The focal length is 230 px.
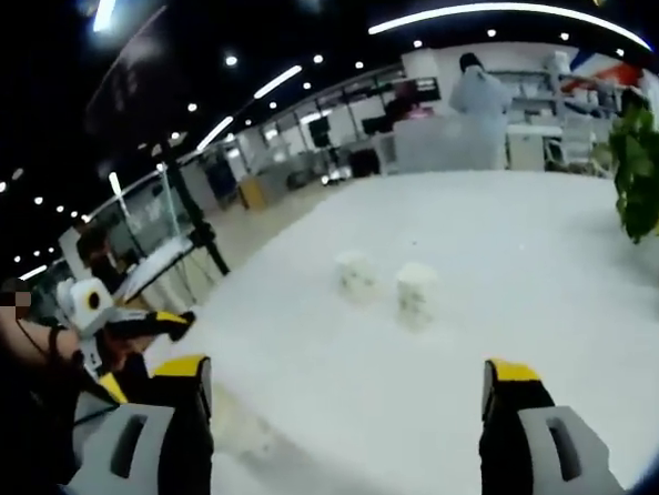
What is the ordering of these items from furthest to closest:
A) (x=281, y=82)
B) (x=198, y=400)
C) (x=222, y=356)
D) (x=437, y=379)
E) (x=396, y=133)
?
1. (x=281, y=82)
2. (x=396, y=133)
3. (x=222, y=356)
4. (x=437, y=379)
5. (x=198, y=400)

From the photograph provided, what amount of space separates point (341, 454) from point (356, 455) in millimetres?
17

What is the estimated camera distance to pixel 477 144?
795mm

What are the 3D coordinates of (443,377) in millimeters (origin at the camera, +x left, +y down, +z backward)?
(-129, 150, -219)

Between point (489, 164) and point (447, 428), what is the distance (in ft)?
3.31

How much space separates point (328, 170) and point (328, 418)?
18.027 feet

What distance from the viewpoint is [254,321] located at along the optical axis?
437 millimetres

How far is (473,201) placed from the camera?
1.913 ft

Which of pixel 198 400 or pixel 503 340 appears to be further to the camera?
pixel 503 340

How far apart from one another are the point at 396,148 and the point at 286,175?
456.0 cm

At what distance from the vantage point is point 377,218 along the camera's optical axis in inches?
26.86

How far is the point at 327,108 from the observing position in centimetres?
486.6

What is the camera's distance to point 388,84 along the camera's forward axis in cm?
421.0

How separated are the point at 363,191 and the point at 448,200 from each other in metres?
0.41

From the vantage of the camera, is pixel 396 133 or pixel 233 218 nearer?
pixel 396 133

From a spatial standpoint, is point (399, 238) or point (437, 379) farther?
point (399, 238)

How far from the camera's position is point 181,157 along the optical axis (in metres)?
4.82

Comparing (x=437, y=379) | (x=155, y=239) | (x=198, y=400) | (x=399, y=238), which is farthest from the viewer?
(x=155, y=239)

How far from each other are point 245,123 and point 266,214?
8.390 feet

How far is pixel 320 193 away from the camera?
178.66 inches

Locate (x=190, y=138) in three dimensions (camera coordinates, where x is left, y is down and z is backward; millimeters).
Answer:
(3440, -2694, -4598)

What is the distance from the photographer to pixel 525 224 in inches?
15.79

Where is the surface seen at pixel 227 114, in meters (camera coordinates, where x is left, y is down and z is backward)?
(2.377, -3.065, -4.462)
